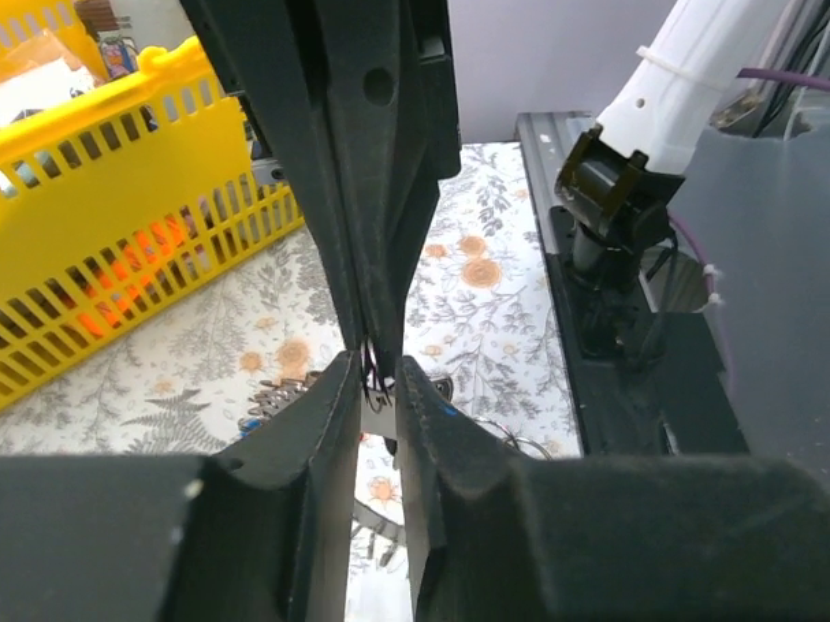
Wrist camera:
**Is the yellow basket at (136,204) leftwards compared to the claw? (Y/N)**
Y.

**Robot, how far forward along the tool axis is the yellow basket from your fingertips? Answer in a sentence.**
Depth-wise, along the approach, the yellow basket lies in front of the fingers by 0.258m.

